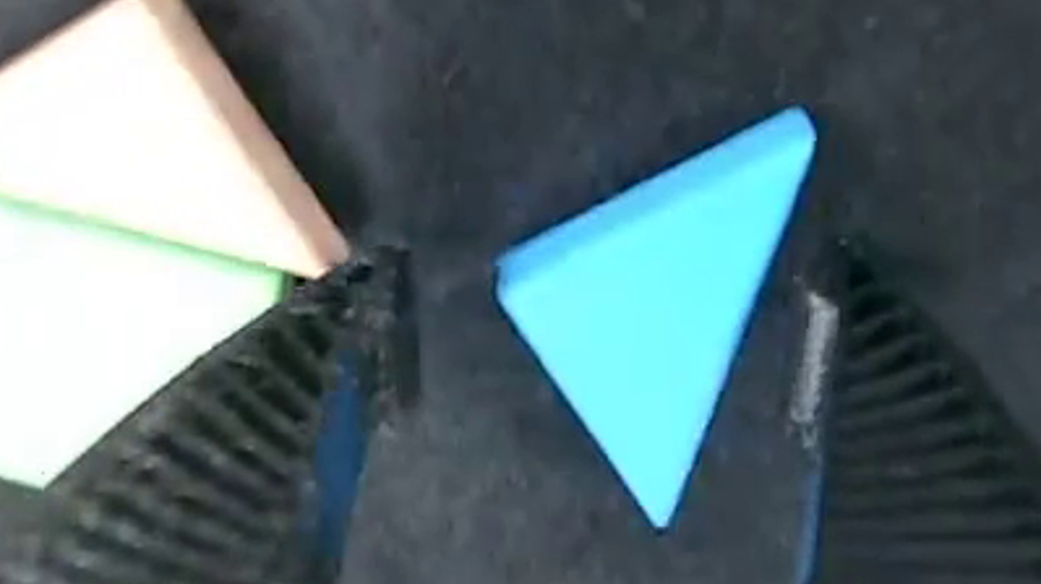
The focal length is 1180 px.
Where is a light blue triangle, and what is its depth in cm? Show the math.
Pixel: (666, 282)
Opposite edges: (531, 240), (745, 324)
Apparent size = √((745 − 531)² + (324 − 240)²) = 230 px
Real size ≈ 2.3 cm
Depth = focal length × real size ÷ apparent size = 1180 × 2.3 ÷ 230 = 11.8 cm
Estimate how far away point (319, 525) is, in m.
0.097
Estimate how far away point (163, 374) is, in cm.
12.6
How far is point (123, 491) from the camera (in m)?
0.093
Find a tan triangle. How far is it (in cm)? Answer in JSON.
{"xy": [116, 129], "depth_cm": 11.7}
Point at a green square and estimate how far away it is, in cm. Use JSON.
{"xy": [63, 327], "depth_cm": 12.6}
